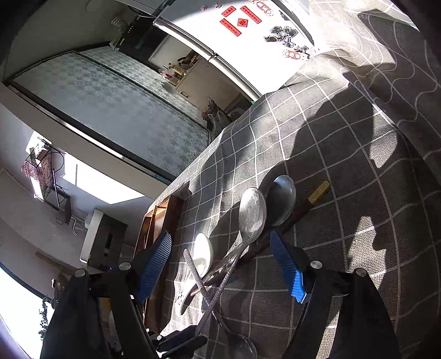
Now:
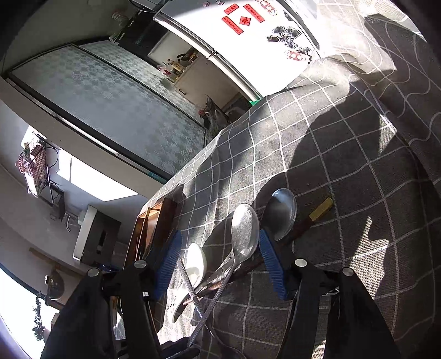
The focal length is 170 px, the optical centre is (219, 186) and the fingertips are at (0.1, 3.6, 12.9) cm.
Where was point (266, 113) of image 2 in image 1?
[265, 109]
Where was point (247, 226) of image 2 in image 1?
[254, 210]
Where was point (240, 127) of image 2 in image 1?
[241, 124]
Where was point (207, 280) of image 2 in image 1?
[214, 269]
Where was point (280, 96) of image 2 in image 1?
[278, 93]
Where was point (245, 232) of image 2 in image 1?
[252, 216]
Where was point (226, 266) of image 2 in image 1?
[232, 254]
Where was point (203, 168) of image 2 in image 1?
[207, 165]
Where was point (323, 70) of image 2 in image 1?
[317, 67]
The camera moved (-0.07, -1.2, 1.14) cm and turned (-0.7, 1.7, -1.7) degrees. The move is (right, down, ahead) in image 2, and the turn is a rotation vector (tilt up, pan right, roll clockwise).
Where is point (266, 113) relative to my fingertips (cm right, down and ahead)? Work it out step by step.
In image 1: (265, 109)
Lens distortion: too large to triangulate
Estimated depth: about 22.4 cm
Right of the camera: about 6.7 cm
Down from the camera: about -10.6 cm
From the fingertips = (right, down, depth) - fingertips = (6.7, -10.6, 22.4) - (0.1, 3.6, 12.9) = (6.6, -14.2, 9.5) cm
Between the fingers? no
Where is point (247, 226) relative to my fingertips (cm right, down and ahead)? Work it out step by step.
In image 1: (254, 210)
Lens distortion: too large to triangulate
Estimated depth: about 13.7 cm
Right of the camera: about 2.3 cm
Down from the camera: about 3.4 cm
From the fingertips = (right, down, depth) - fingertips = (2.3, 3.4, 13.7) - (0.1, 3.6, 12.9) = (2.2, -0.2, 0.8) cm
Between the fingers? maybe
